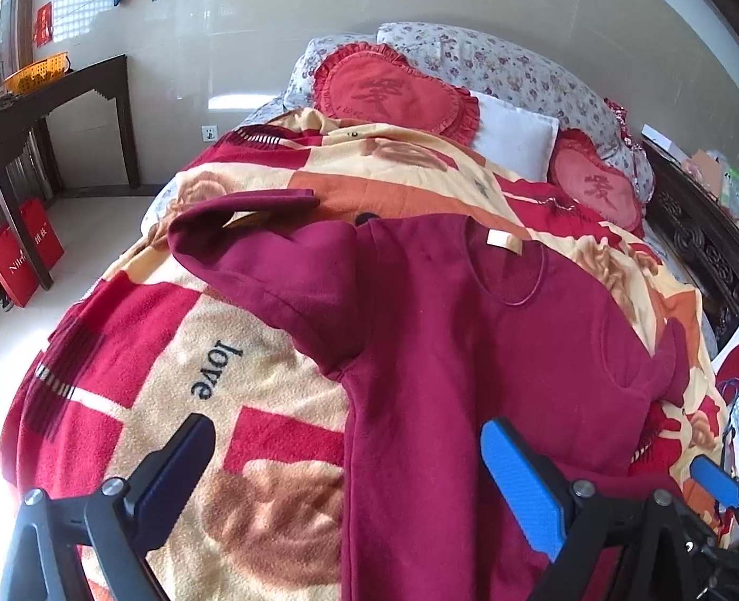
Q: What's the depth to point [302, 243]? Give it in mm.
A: Its depth is about 289 mm.
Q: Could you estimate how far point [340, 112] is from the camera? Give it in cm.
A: Approximately 73.4 cm.
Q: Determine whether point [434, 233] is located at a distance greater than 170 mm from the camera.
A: yes
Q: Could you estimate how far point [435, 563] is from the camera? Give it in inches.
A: Close to 6.3 in.
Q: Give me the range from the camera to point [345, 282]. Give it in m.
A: Roughly 0.263 m.
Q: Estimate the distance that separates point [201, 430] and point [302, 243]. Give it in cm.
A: About 21.8 cm.
